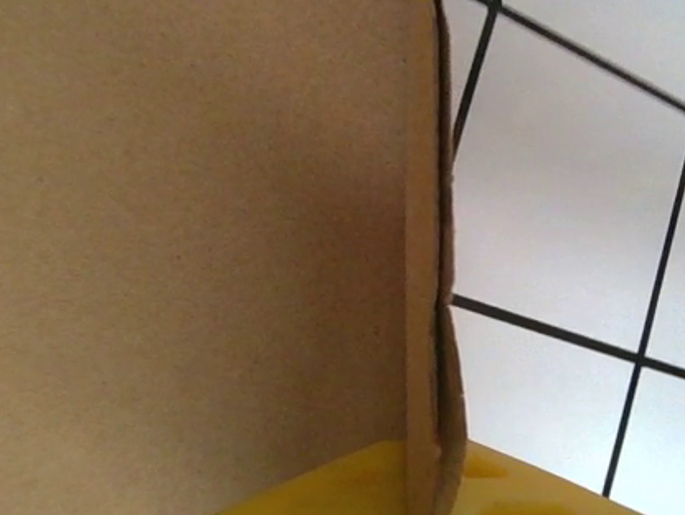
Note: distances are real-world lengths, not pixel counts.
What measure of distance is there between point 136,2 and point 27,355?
0.09 m

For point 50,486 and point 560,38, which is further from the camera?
point 560,38

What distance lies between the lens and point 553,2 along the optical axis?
22.3cm

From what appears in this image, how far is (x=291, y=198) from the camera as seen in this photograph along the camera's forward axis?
0.557ft

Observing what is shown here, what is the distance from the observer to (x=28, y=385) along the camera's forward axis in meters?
0.15

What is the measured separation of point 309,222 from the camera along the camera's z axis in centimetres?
17.1

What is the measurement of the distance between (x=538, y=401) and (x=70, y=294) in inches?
6.10

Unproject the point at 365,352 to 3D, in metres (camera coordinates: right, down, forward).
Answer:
(0.006, 0.025, 0.173)

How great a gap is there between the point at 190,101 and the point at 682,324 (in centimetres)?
20.0

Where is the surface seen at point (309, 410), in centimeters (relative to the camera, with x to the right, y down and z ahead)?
(-0.8, 3.9, 16.9)

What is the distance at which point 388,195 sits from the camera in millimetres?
176

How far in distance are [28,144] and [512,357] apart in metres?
0.16

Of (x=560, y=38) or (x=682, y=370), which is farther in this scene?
(x=682, y=370)

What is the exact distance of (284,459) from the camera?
16.7cm

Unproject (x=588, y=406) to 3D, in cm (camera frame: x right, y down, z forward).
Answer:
(9.0, 5.5, 23.3)

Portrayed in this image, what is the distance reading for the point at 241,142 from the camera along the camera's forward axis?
16.7 cm

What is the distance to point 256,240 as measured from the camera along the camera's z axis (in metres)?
0.17

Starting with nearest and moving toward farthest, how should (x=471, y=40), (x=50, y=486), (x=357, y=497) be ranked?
(x=357, y=497), (x=50, y=486), (x=471, y=40)

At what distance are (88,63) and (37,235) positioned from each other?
4.2 centimetres

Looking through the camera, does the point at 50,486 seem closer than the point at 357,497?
No

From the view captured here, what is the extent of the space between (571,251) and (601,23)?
0.09 m

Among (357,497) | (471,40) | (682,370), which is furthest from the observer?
(682,370)

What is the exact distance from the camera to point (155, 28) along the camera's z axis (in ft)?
0.53
